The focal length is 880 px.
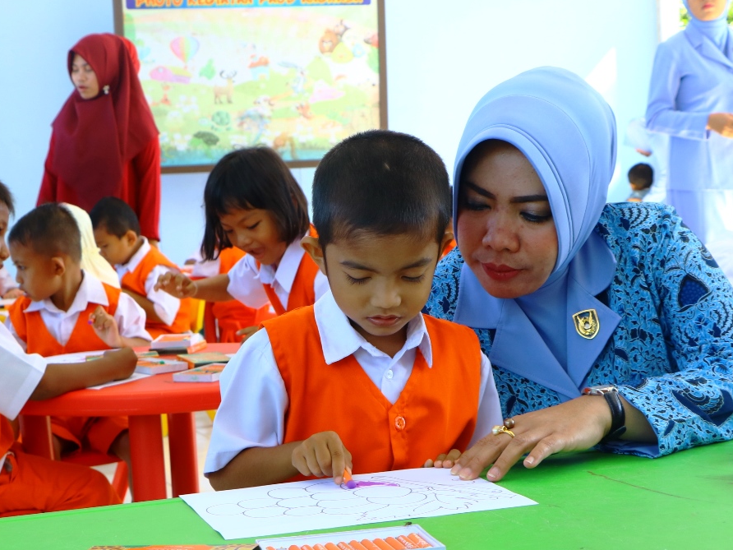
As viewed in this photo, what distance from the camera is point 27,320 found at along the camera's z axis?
2858 millimetres

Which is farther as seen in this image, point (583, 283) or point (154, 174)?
point (154, 174)

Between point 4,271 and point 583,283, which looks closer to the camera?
point 583,283

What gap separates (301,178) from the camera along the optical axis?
6431 mm

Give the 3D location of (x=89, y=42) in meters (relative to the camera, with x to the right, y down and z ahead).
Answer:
(-1.49, -1.25, 4.67)

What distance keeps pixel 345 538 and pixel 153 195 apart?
4310 mm

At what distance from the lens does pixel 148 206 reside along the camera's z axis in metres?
4.91

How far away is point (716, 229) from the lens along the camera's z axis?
4.85 metres

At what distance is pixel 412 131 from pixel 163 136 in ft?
6.21

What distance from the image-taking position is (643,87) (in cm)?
699

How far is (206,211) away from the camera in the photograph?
113 inches

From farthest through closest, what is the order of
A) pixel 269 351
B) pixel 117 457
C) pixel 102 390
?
pixel 117 457
pixel 102 390
pixel 269 351

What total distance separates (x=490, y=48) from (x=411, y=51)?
2.06 ft

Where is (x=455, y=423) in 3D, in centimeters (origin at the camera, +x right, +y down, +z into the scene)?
(14, 23, 136)

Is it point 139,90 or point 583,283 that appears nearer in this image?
point 583,283

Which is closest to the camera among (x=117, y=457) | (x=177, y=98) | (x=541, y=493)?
(x=541, y=493)

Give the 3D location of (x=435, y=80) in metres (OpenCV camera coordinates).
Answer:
(0.53, -1.49, 6.71)

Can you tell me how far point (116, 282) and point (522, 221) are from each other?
2126 mm

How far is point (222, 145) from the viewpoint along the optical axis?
243 inches

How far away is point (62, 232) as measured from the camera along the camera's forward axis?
280cm

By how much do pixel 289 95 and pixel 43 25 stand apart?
1.81 m

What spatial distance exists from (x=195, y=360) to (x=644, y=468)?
1.48m

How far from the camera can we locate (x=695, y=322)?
1.41m
